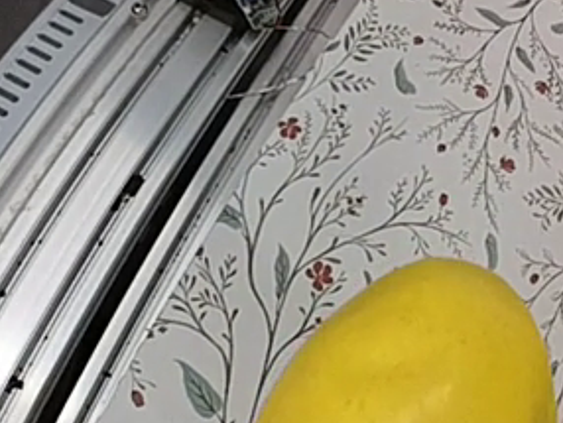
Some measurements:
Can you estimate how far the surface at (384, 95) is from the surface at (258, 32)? 9.2 cm
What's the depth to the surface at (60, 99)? 37.5 cm
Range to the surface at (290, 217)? 38.1 cm
